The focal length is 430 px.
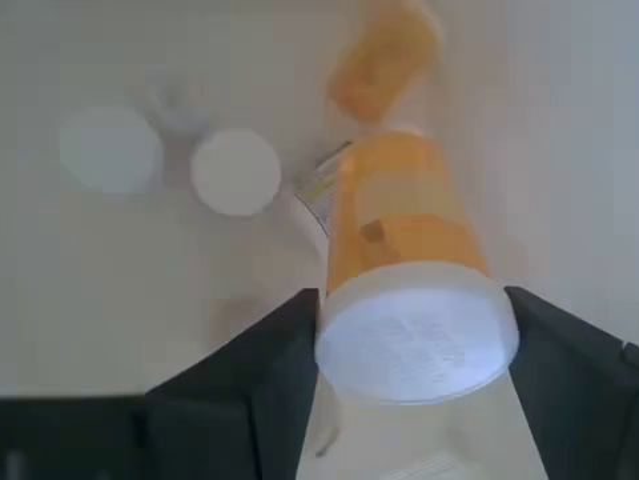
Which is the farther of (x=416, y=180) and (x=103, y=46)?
(x=103, y=46)

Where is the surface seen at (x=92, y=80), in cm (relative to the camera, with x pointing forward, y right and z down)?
(23.5, -11.9, -8.4)

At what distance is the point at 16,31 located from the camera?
0.228m

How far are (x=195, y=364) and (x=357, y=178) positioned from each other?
6.6 cm

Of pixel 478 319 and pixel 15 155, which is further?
pixel 15 155

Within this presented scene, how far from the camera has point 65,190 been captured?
0.242 metres

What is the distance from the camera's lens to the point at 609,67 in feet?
0.695

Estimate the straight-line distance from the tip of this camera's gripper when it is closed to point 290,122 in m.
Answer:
0.178

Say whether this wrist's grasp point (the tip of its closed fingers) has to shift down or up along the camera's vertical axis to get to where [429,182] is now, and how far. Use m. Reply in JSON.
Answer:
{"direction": "up", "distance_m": 0.033}

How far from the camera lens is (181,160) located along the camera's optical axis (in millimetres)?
252

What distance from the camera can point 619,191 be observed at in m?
0.223

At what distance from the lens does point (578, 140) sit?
0.747ft

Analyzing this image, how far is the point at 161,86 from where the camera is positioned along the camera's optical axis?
243mm

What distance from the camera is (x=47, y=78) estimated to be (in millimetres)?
233

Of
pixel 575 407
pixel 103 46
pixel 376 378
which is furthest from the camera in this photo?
pixel 103 46

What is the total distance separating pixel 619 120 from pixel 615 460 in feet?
0.711

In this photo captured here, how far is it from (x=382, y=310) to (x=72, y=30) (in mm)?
237

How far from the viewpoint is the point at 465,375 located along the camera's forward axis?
9.1cm

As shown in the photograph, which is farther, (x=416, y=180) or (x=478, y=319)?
(x=416, y=180)

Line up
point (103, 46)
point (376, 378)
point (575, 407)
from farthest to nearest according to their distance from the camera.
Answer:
point (103, 46)
point (376, 378)
point (575, 407)

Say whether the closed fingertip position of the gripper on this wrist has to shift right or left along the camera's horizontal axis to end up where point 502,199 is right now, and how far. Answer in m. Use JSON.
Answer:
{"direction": "right", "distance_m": 0.089}

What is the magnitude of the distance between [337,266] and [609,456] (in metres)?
0.058

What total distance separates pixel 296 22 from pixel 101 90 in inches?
4.40

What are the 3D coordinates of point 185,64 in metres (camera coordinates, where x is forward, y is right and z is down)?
(0.245, -0.074, -0.098)

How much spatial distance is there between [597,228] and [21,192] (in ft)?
1.032

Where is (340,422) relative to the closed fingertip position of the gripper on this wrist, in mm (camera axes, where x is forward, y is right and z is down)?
(181, -6, 104)

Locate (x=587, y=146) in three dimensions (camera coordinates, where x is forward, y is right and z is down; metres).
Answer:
(0.226, 0.150, -0.052)
